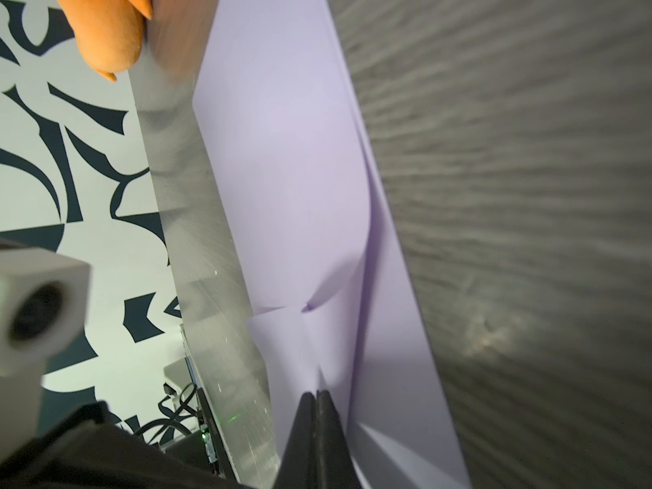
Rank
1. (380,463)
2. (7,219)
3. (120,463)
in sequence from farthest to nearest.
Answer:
(7,219), (120,463), (380,463)

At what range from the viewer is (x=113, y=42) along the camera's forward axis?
23.4 cm

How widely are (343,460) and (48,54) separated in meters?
0.708

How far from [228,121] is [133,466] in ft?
0.426

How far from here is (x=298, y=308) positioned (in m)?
0.099

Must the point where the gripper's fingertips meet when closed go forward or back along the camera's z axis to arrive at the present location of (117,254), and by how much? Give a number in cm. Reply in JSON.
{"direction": "forward", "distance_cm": 46.7}

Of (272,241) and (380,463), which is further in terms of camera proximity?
(272,241)

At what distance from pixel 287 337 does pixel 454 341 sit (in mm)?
75

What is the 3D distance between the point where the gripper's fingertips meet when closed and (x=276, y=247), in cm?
5.3

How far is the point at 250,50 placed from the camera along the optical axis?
0.283ft

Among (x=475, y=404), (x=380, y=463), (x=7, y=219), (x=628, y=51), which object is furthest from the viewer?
(x=7, y=219)

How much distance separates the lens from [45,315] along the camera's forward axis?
0.090 meters

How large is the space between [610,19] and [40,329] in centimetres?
14.5

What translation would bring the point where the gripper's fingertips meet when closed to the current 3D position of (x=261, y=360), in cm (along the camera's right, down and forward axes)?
(-3.3, 0.8, 5.6)

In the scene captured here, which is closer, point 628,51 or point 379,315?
point 628,51

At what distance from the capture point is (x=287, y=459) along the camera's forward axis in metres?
0.063

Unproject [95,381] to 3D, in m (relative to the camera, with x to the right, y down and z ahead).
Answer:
(-0.494, 0.275, 0.574)

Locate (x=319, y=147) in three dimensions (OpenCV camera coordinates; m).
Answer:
(-0.002, -0.023, 0.068)

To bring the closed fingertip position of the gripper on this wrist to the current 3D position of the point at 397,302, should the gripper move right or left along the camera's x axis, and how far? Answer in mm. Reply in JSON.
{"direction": "right", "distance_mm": 18}

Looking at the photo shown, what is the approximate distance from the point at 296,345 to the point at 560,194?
0.302 feet

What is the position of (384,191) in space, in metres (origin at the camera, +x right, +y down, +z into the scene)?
(0.012, -0.010, 0.056)

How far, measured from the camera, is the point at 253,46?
0.277 ft

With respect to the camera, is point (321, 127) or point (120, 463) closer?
point (321, 127)

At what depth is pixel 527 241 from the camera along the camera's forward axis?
38mm

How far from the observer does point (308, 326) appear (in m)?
0.094

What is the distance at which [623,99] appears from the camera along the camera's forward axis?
0.029 meters

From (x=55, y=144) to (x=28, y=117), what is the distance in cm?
4.8
